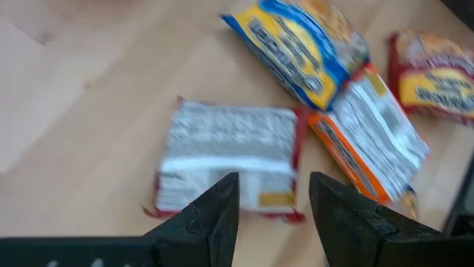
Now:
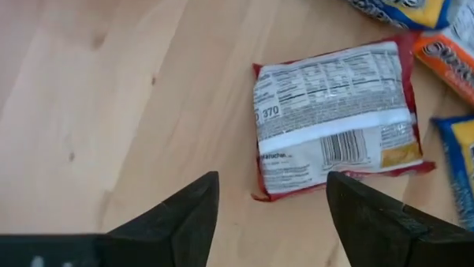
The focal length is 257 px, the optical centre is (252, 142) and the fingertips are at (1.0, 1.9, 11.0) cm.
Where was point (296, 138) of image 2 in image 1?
[192, 164]
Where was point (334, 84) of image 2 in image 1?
[235, 129]
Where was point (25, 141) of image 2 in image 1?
out of view
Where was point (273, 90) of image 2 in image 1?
[186, 121]
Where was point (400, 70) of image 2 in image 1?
[292, 134]
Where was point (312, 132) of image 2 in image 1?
[207, 162]
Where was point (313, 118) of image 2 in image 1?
[210, 150]
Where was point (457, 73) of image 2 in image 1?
[337, 149]
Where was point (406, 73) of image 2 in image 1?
[298, 137]
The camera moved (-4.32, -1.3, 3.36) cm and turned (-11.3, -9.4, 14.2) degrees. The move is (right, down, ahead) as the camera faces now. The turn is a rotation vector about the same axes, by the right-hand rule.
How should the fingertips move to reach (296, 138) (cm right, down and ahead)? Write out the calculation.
Match in image 1: (192, 164)
Lens distortion: small
With the camera's turn undone = (192, 164) rotated by (11.3, 9.4, -14.2) degrees = (236, 122)
Shift in x = 236 − 296 = -60 px
Pixels from centre = 236 − 252 = -16 px
Depth = (focal length × move right − pixels from centre × move ahead) ÷ shift = (257 × (-4.32) − (-16) × 3.36) ÷ (-60) = (-1110.24 − (-53.76)) ÷ (-60) = -1056.48 ÷ (-60) = 17.6 cm
Right of the camera = (x − centre x) × depth ÷ focal length = (296 − 252) × 17.6 ÷ 257 = 3.0 cm
Down from the camera = (y − centre y) × depth ÷ focal length = (138 − 142) × 17.6 ÷ 257 = -0.3 cm
Offset = (right, down, depth) − fingertips = (3.0, -0.3, 17.6) − (1.0, 1.9, 11.0) = (2.0, -2.2, 6.6) cm
Between the fingers? no
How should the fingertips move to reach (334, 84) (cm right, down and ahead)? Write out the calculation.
Match in image 1: (235, 129)
Lens distortion: small
With the camera's turn undone = (235, 129) rotated by (11.3, 9.4, -14.2) degrees = (268, 77)
Shift in x = 268 − 334 = -66 px
Pixels from centre = 268 − 252 = 16 px
Depth = (focal length × move right − pixels from centre × move ahead) ÷ shift = (257 × (-4.32) − 16 × 3.36) ÷ (-66) = (-1110.24 − 53.76) ÷ (-66) = -1164 ÷ (-66) = 17.6 cm
Right of the camera = (x − centre x) × depth ÷ focal length = (334 − 252) × 17.6 ÷ 257 = 5.6 cm
Down from the camera = (y − centre y) × depth ÷ focal length = (84 − 142) × 17.6 ÷ 257 = -4.0 cm
Offset = (right, down, depth) − fingertips = (5.6, -4.0, 17.6) − (1.0, 1.9, 11.0) = (4.6, -5.9, 6.6) cm
Between the fingers? no
